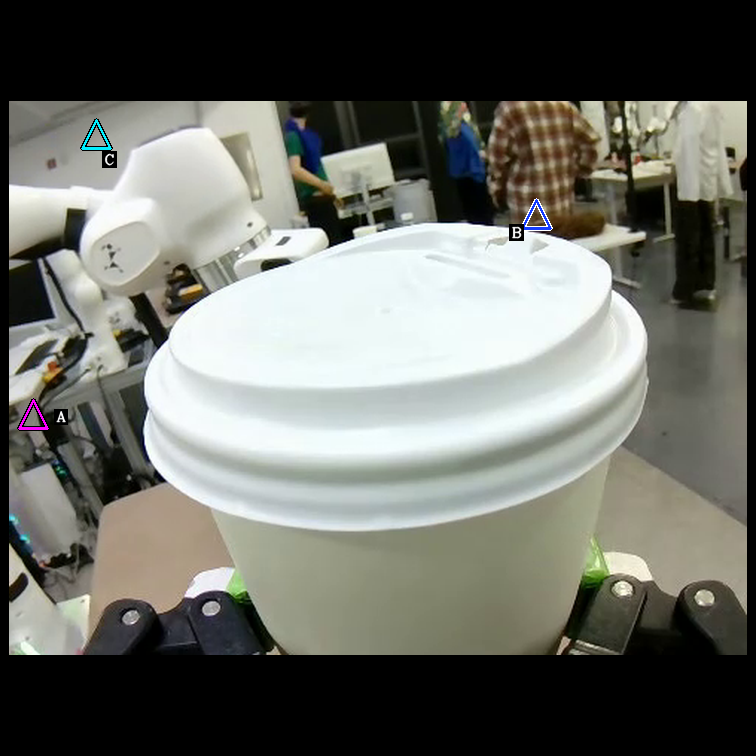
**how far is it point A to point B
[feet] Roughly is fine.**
8 ft

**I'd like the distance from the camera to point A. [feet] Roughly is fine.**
7 ft

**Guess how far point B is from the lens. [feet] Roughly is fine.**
8 ft

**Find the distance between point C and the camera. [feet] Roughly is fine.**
17 ft

